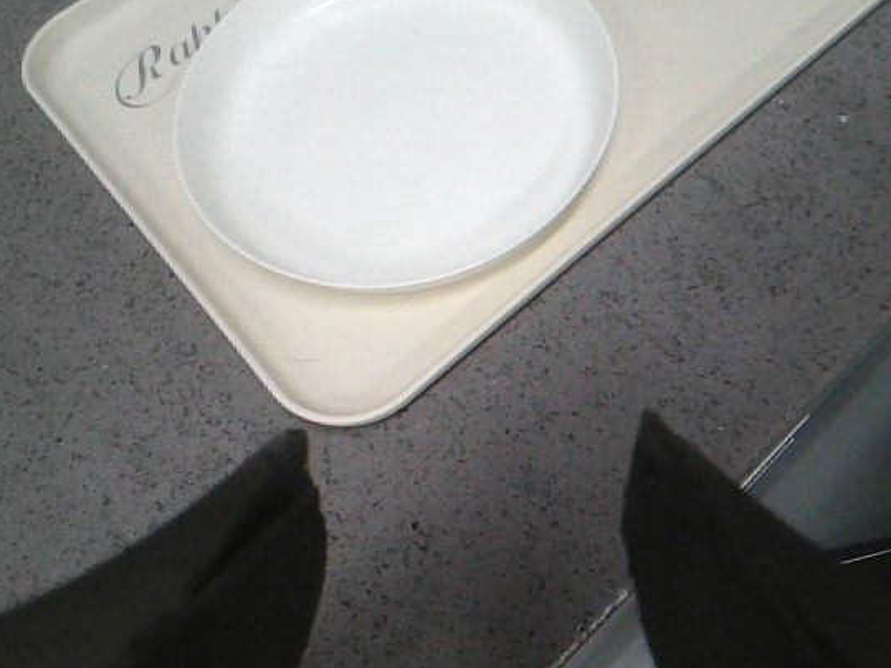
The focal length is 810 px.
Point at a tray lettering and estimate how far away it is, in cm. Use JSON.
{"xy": [184, 58], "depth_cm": 38.1}
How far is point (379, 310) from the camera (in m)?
0.311
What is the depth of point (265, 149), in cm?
35.0
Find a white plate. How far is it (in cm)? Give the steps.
Position in the image: (399, 108)
Edge pixels: (176, 117), (615, 117)
Size in the image = 615 − 176 = 439 px
Actual size ≈ 18.1 cm
Depth = focal length × actual size / size in the image = 810 × 18.1 / 439 = 33.4 cm
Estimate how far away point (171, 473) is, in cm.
29.2
